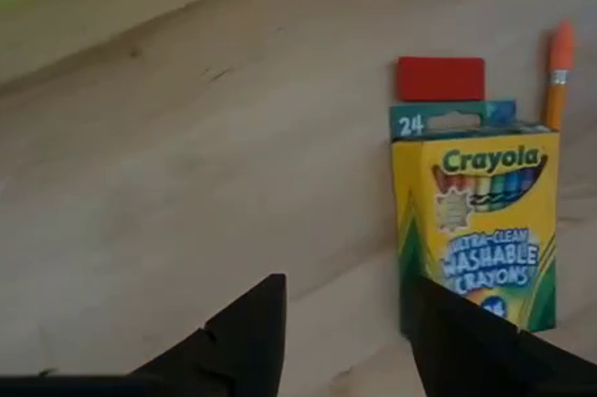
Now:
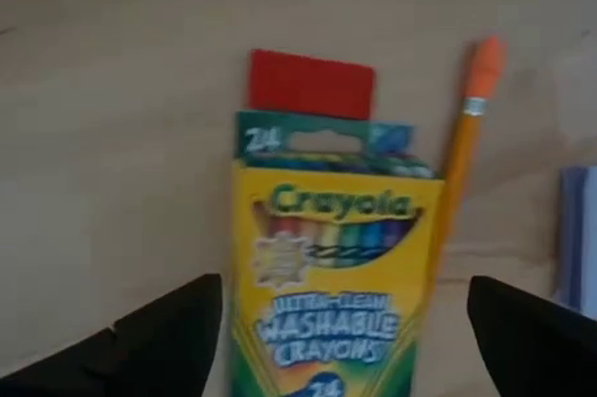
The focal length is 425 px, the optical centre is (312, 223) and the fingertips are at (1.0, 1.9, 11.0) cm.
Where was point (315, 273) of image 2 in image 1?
[476, 217]
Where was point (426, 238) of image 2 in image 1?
[551, 179]
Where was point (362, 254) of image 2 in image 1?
[507, 197]
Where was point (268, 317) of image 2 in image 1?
[447, 257]
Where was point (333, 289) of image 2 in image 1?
[490, 228]
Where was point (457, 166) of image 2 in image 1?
[555, 124]
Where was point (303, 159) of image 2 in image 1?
[456, 132]
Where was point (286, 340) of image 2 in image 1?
[462, 273]
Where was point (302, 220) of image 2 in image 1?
[465, 176]
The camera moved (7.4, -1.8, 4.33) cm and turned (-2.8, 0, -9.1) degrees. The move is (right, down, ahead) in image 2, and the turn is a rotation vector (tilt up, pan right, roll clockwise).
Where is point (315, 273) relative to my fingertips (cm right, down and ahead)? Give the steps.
Same point in image 1: (476, 217)
Lens distortion: small
Without the rotation = (476, 217) rotated by (2.8, 0, 9.1) degrees = (477, 222)
Disparity in x = 477 - 315 = 162 px
Pixels from centre = 477 - 312 = 165 px
Depth = (focal length * move right - pixels from centre * move ahead) / disparity = (425 * 7.4 - 165 * 4.33) / 162 = (3145 - 714.45) / 162 = 2430.55 / 162 = 15.0 cm
Right of the camera = (x - centre x) * depth / focal length = (315 - 312) * 15.0 / 425 = 0.1 cm
Down from the camera = (y - centre y) * depth / focal length = (273 - 223) * 15.0 / 425 = 1.8 cm
From the fingertips = (right, down, depth) - fingertips = (0.1, 1.8, 15.0) - (1.0, 1.9, 11.0) = (-0.9, -0.1, 4.0) cm
If I closed now, would that point be between the fingertips? no
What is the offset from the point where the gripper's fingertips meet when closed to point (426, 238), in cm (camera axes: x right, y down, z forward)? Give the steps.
Same point in image 1: (551, 179)
Lens distortion: small
Without the rotation = (551, 179) rotated by (2.8, 0, 9.1) degrees = (558, 197)
Disparity in x = 558 - 426 = 132 px
Pixels from centre = 558 - 312 = 246 px
Depth = (focal length * move right - pixels from centre * move ahead) / disparity = (425 * 7.4 - 246 * 4.33) / 132 = (3145 - 1065.18) / 132 = 2079.82 / 132 = 15.8 cm
Right of the camera = (x - centre x) * depth / focal length = (426 - 312) * 15.8 / 425 = 4.2 cm
Down from the camera = (y - centre y) * depth / focal length = (238 - 223) * 15.8 / 425 = 0.6 cm
From the fingertips = (right, down, depth) - fingertips = (4.2, 0.6, 15.8) - (1.0, 1.9, 11.0) = (3.2, -1.3, 4.8) cm
If I closed now, would that point be between the fingertips? no
